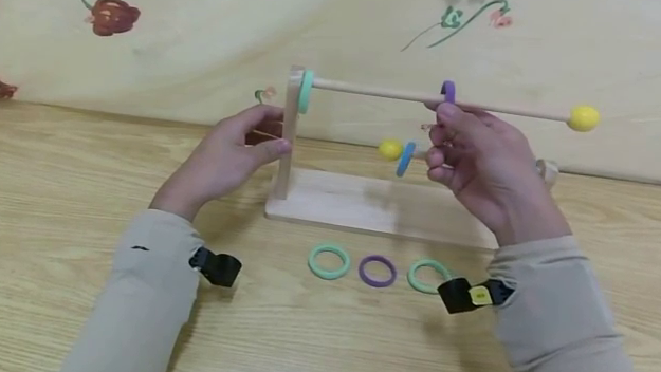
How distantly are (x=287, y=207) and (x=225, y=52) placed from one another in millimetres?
208

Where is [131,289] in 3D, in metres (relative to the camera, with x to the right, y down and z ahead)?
(-0.155, 0.090, 0.385)

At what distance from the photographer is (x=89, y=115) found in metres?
0.645

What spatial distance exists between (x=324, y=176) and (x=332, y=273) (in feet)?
0.451

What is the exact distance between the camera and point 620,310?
546 mm

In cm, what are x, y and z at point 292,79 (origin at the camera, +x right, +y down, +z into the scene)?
(-3.3, -10.3, 42.8)

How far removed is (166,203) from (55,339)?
0.604ft

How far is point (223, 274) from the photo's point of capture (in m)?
0.466

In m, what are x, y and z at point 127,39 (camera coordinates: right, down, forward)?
(-0.231, -0.184, 0.537)

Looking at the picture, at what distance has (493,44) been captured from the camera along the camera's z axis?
0.522 metres

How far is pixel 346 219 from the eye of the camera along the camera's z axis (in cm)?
56.9

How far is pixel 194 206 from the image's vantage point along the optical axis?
43.9 centimetres

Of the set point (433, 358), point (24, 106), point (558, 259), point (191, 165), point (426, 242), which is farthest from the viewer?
point (24, 106)

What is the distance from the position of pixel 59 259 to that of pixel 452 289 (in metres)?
0.389

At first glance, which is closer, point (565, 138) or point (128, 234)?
point (128, 234)

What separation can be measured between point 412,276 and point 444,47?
26.7 cm

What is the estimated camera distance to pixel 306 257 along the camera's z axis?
539 millimetres

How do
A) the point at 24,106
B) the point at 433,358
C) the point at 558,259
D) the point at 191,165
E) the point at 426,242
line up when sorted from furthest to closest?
the point at 24,106, the point at 426,242, the point at 433,358, the point at 191,165, the point at 558,259

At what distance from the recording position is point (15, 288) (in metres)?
0.479

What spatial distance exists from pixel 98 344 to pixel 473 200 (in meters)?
0.323

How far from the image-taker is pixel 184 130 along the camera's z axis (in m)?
0.649

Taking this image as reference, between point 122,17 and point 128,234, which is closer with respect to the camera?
point 128,234

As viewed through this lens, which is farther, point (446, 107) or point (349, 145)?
point (349, 145)
